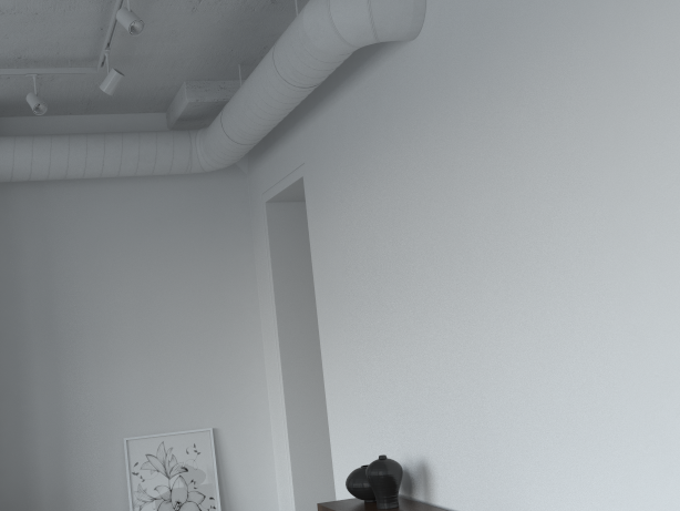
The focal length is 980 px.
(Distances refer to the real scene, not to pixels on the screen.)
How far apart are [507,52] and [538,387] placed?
1227 mm

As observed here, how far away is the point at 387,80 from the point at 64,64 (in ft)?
7.29

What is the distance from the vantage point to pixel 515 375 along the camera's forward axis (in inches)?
148

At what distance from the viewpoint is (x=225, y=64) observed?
6.24 metres

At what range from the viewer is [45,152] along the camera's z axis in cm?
645

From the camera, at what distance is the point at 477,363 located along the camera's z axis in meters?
4.05

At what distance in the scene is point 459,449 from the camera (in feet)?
14.0

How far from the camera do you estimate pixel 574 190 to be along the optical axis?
10.9 ft

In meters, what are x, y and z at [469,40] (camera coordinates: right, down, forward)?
(0.51, -0.85, 3.93)

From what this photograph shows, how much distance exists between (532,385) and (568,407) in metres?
0.24

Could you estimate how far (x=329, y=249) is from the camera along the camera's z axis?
5707 mm

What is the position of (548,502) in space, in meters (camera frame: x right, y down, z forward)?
(0.75, 0.89, 3.60)

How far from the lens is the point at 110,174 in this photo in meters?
6.68

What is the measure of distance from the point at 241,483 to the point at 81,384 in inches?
53.7

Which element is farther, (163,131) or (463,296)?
(163,131)

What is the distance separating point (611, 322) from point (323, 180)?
2.80 meters

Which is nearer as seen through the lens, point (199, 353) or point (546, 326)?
point (546, 326)

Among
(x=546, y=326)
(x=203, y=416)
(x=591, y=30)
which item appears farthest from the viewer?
(x=203, y=416)

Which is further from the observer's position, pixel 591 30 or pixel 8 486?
pixel 8 486

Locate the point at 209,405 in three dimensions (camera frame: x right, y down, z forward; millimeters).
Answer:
(-945, 1085, 7085)

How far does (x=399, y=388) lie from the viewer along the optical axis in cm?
486

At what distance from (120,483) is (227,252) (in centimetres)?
183

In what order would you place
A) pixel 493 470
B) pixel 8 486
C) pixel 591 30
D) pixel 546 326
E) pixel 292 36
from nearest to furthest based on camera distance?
pixel 591 30
pixel 546 326
pixel 493 470
pixel 292 36
pixel 8 486
